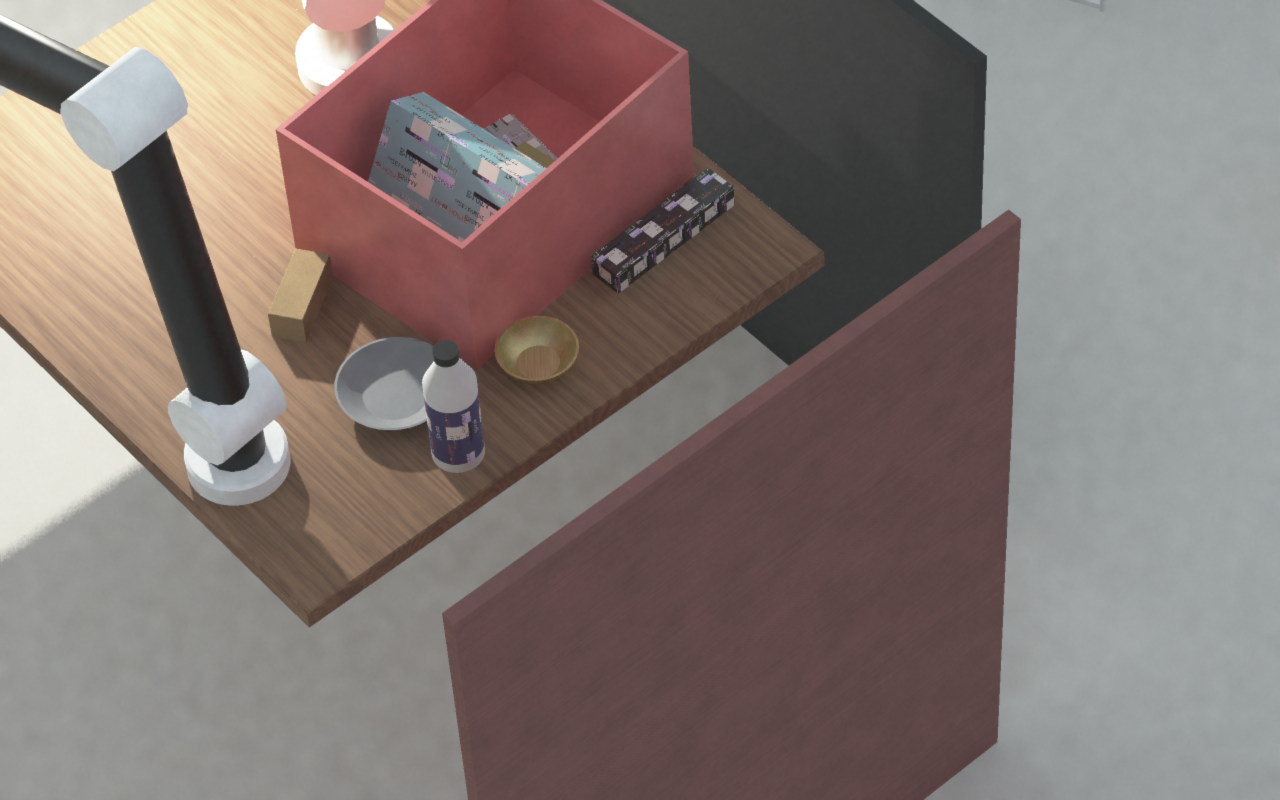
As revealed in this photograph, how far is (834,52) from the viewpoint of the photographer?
5.110m

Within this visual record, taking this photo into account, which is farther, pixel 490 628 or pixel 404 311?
pixel 404 311

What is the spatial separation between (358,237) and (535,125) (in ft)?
1.167

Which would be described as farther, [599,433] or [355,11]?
[599,433]

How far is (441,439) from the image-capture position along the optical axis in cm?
465.7

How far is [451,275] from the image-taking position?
15.375 ft

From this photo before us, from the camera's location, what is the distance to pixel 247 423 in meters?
4.602

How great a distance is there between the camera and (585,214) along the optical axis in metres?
4.812

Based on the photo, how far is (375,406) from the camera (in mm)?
4764

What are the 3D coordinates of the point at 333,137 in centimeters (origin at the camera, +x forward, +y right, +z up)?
(485.1, -36.9, 31.6)

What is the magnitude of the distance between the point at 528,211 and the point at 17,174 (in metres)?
0.728

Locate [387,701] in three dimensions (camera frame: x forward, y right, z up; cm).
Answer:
(538.6, -33.8, -40.3)

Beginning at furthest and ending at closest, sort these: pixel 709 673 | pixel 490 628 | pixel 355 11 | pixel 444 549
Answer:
pixel 444 549, pixel 355 11, pixel 709 673, pixel 490 628

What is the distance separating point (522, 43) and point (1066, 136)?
121.2 cm

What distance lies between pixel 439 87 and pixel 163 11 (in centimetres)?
44.0

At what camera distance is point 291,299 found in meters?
4.822

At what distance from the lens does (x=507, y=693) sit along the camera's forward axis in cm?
434.0
